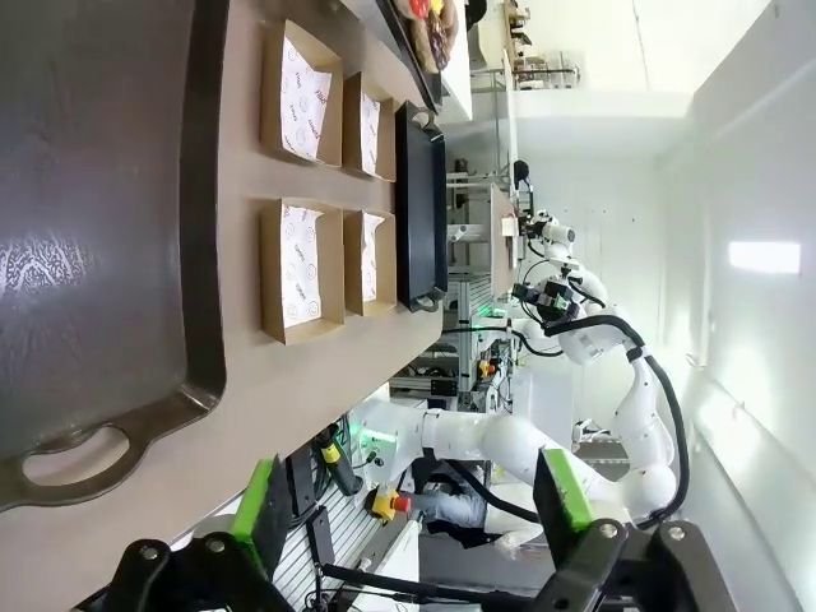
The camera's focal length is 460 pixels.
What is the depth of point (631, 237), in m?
4.294
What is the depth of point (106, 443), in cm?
25.6
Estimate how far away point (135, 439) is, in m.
0.266
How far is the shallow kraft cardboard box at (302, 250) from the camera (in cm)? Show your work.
Real span ≈ 15.7 cm
Endpoints: (302, 199), (302, 341)
Span in pixels = 341 − 199 = 142 px
Distance from the camera = focal length × real span ÷ span in pixels = 460 × 15.7 ÷ 142 = 50.9 cm
